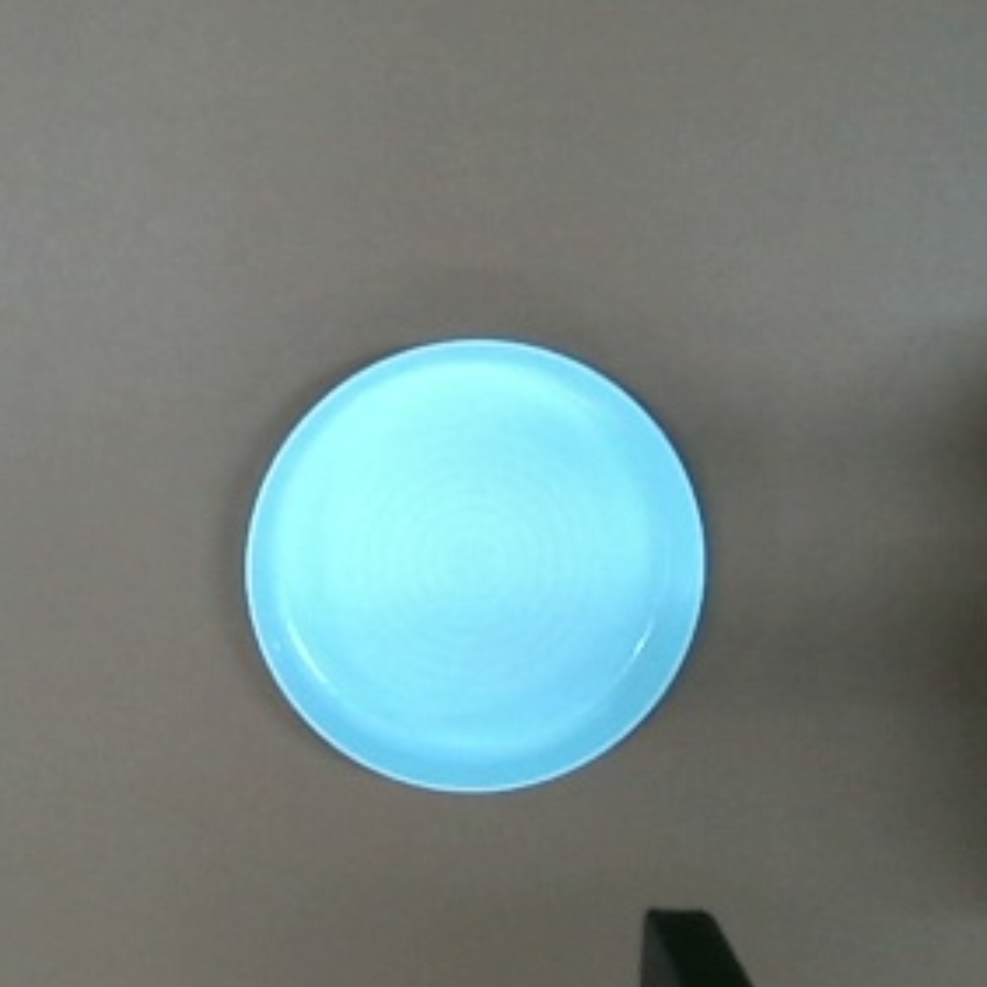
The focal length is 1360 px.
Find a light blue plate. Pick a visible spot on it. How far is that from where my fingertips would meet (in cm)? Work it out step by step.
Where the fingertips would meet: at (241, 986), depth ≈ 16.4 cm
Light blue plate: at (474, 547), depth ≈ 56.5 cm
Forward = object depth − fingertip depth = 56.5 − 16.4 = 40.1 cm
Right of the fingertips ≈ 7.2 cm
Down from the fingertips ≈ -3.1 cm
Total distance = √(forward² + right² + down²) = √(40.1² + 7.2² + (-3.1)²) = 40.9 cm
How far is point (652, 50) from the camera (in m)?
0.55
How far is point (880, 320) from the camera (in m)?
0.56
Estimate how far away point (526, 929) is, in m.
0.59
